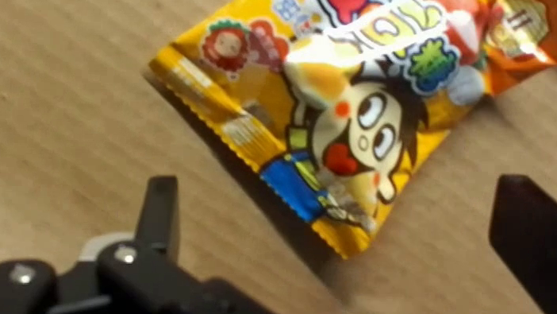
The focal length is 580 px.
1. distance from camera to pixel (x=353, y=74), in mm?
184
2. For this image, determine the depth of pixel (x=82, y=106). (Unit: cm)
17.9
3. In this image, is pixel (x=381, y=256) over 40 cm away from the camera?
Nope
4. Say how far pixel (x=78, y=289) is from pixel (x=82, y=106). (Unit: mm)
83
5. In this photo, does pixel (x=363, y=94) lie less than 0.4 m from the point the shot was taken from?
Yep
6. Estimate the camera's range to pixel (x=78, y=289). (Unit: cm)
11.1
